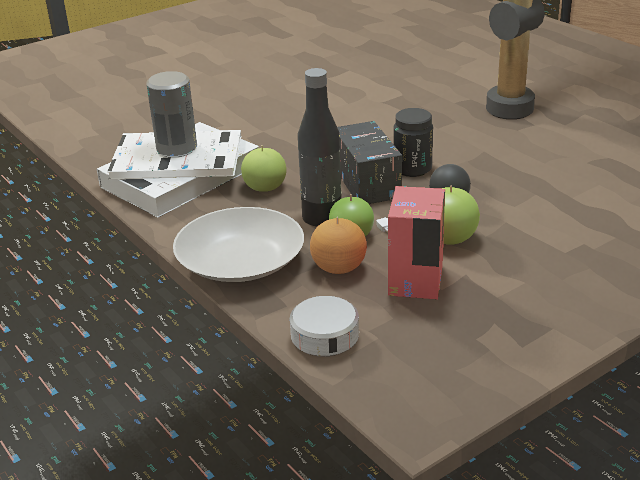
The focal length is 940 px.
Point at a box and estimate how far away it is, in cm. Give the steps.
Position in the image: (415, 242)
Endpoints: (413, 297), (417, 187)
Apparent size = sqrt((417 - 413)**2 + (297 - 187)**2) = 110 px
Real size ~ 14.3 cm
Depth = focal length * real size / apparent size = 940 * 14.3 / 110 = 122.2 cm
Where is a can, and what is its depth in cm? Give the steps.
Position in the image: (172, 114)
Endpoints: (166, 72), (178, 156)
Apparent size = sqrt((178 - 166)**2 + (156 - 72)**2) = 85 px
Real size ~ 13.1 cm
Depth = focal length * real size / apparent size = 940 * 13.1 / 85 = 144.9 cm
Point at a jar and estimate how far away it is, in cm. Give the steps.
Position in the image: (414, 140)
Endpoints: (413, 108), (413, 176)
Apparent size = 176 - 108 = 68 px
Real size ~ 10.7 cm
Depth = focal length * real size / apparent size = 940 * 10.7 / 68 = 147.9 cm
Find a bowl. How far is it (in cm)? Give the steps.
Position in the image: (238, 243)
Endpoints: (173, 244), (302, 244)
Apparent size = 302 - 173 = 129 px
Real size ~ 17.9 cm
Depth = focal length * real size / apparent size = 940 * 17.9 / 129 = 130.4 cm
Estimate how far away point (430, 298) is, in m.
1.225
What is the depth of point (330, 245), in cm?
123.9
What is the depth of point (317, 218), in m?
1.381
